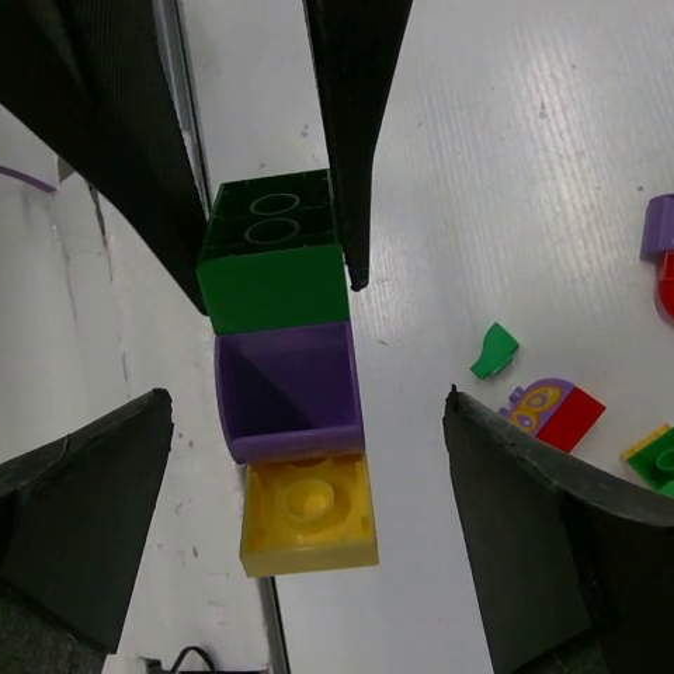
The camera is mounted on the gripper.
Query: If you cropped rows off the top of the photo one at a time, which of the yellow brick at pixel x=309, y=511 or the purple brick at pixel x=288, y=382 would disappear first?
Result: The purple brick.
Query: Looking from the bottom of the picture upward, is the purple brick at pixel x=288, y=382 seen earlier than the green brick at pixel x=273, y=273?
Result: Yes.
